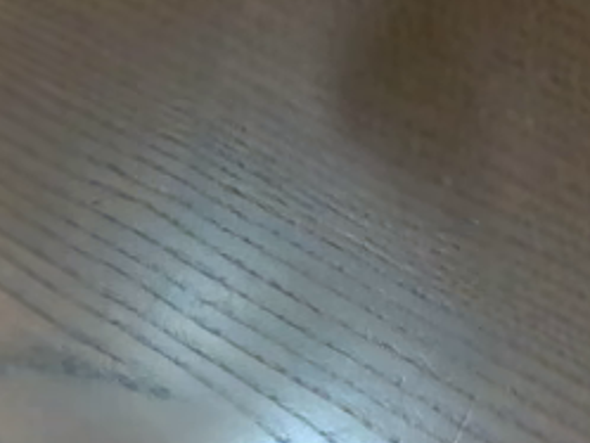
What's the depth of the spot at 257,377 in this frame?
Around 222 millimetres
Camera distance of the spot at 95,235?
Around 222 millimetres
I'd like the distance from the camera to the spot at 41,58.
Around 215 millimetres
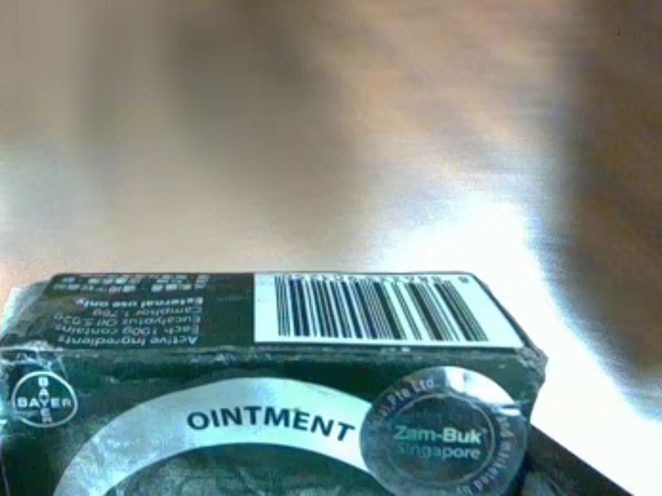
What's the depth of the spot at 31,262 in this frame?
Around 315 millimetres
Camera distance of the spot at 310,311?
Around 73 millimetres
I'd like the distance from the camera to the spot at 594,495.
Around 70 millimetres
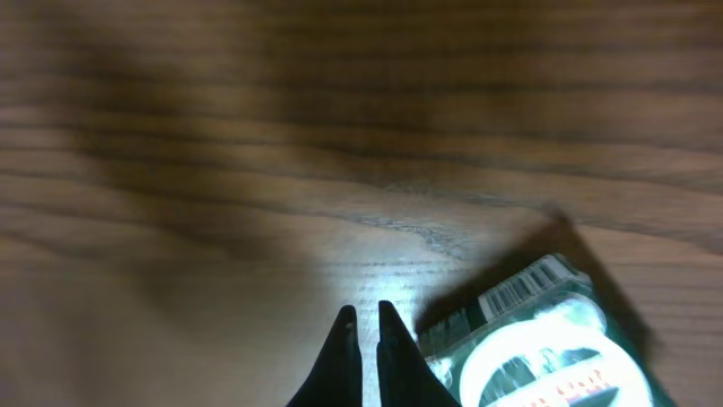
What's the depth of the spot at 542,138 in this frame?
Around 126 millimetres
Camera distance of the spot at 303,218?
Around 146 millimetres
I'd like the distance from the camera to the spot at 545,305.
Around 111 millimetres
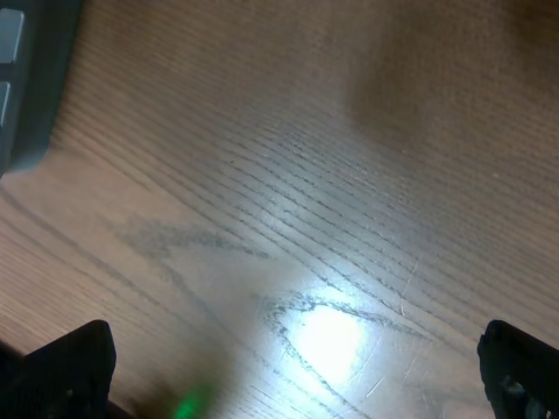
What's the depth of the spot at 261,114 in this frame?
Around 211 millimetres
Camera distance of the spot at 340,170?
Around 207 millimetres
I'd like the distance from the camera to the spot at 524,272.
Around 192 millimetres
